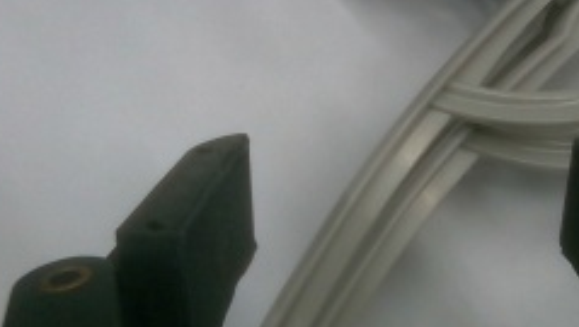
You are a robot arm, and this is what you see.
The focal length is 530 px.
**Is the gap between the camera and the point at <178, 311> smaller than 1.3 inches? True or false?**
false

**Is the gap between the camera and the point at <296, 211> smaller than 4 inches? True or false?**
false

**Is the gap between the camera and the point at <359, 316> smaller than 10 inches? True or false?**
true

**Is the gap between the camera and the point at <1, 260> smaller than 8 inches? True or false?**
true

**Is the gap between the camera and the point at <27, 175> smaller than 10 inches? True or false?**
true

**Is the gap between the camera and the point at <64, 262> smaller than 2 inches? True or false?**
false

